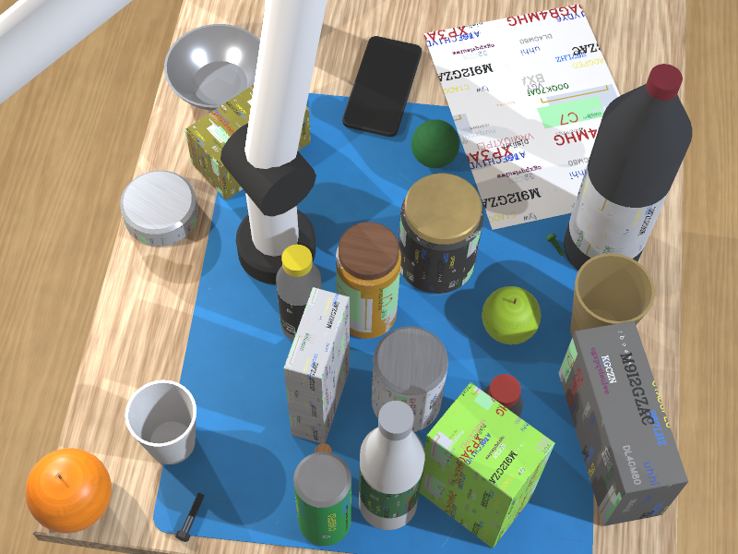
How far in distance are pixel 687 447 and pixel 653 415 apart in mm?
884

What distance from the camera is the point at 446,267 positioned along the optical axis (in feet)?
4.151

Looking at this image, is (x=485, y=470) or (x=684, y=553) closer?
(x=485, y=470)

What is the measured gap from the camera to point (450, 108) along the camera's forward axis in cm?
144.5

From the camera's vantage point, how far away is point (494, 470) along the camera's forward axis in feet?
3.471

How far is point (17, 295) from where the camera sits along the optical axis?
6.858 feet

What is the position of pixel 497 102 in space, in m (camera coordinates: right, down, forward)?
(0.158, -0.214, 1.451)

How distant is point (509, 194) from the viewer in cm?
138.7

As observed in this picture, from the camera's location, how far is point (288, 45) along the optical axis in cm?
102.5

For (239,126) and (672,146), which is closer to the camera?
(672,146)

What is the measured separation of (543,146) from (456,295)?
232mm

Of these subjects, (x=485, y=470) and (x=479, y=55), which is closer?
(x=485, y=470)

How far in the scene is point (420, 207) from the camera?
4.049 ft

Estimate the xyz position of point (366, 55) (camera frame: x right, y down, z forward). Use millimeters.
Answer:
(-3, -275, 1472)

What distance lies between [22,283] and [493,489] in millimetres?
1283

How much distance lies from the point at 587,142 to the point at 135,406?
62.4 centimetres

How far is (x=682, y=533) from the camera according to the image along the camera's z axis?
1.906m
